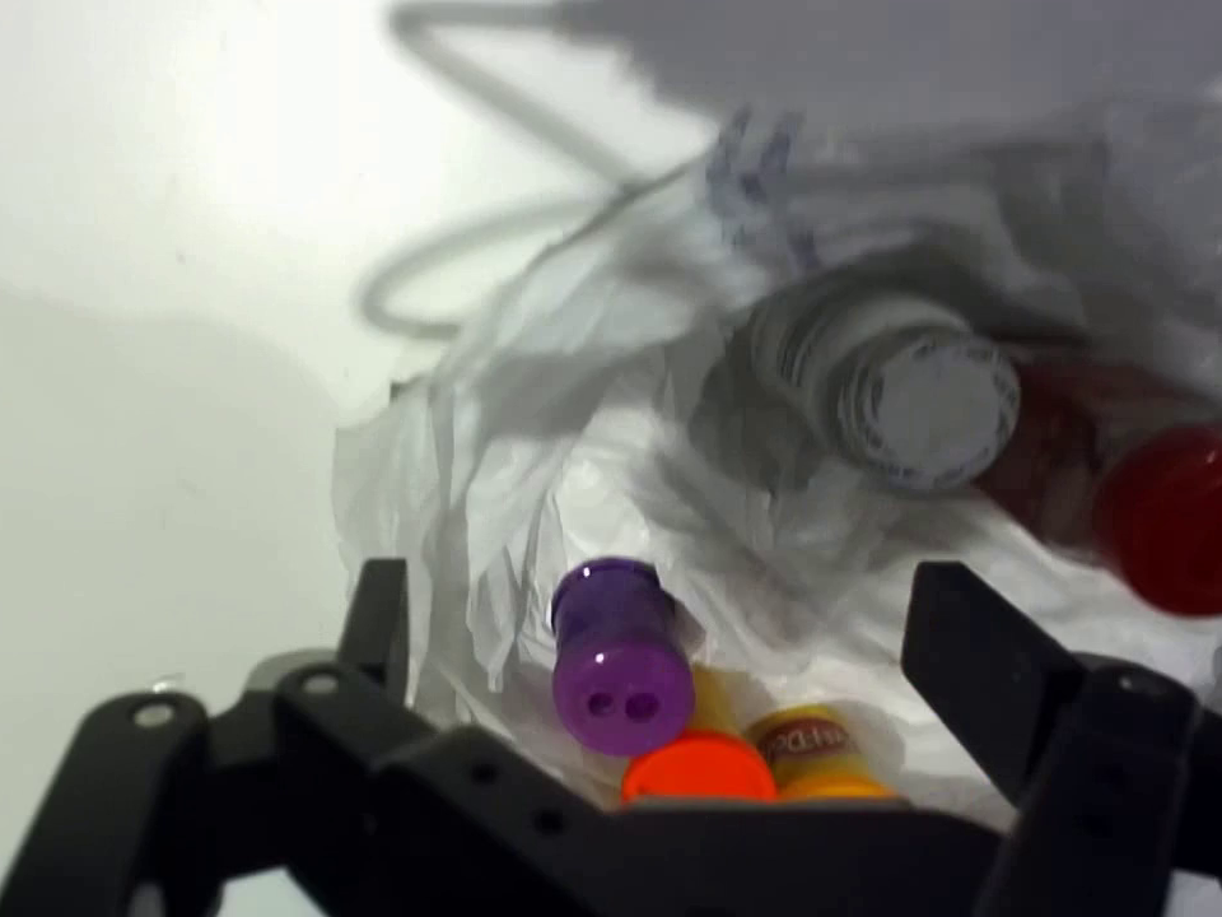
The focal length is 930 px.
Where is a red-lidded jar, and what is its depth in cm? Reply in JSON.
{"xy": [1202, 516], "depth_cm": 21.1}
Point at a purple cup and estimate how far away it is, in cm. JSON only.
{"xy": [620, 689], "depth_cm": 29.5}
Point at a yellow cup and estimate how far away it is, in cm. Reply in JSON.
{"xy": [805, 745], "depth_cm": 33.7}
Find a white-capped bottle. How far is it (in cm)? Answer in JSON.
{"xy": [933, 409], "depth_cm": 22.8}
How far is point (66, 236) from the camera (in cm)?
30.7
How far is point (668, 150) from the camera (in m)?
0.29
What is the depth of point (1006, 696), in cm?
13.1
